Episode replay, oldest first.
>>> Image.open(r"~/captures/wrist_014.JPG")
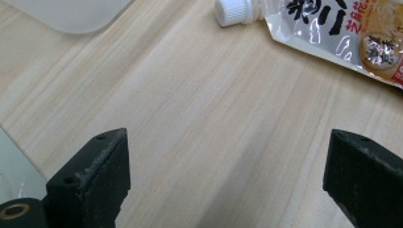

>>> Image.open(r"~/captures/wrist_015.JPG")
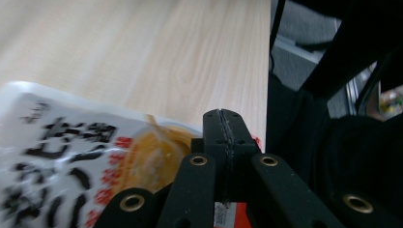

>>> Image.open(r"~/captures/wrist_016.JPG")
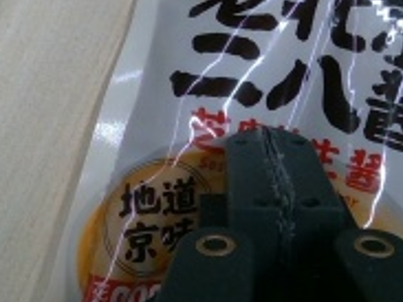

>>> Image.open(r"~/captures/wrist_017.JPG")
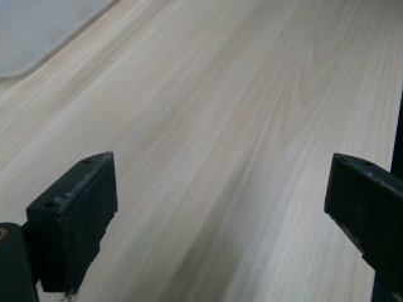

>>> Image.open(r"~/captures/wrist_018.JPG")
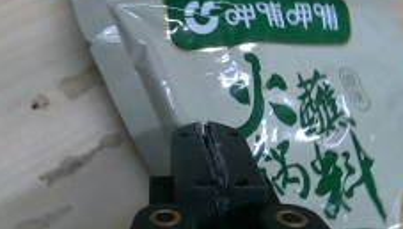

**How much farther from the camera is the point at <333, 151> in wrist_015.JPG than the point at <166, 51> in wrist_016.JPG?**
4.6 inches

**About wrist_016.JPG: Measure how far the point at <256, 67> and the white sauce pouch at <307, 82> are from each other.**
about 0.4 inches

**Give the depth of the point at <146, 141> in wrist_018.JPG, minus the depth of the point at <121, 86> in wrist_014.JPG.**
-1.8 inches

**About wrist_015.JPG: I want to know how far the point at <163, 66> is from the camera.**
about 6.6 inches

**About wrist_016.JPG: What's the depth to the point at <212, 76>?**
about 4.0 inches

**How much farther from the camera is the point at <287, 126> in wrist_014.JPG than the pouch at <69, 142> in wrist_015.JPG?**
2.0 inches

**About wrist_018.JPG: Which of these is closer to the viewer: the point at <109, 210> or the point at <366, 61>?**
the point at <109, 210>

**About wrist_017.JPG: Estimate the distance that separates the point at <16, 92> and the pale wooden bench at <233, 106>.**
about 5.0 inches

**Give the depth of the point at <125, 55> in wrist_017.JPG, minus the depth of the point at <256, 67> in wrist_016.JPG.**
3.0 inches

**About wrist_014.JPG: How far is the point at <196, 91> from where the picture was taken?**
about 6.4 inches

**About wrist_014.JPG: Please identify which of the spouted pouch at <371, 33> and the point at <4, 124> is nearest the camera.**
the point at <4, 124>

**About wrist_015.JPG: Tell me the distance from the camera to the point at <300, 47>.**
about 54.2 inches

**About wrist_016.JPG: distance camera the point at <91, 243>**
about 3.9 inches

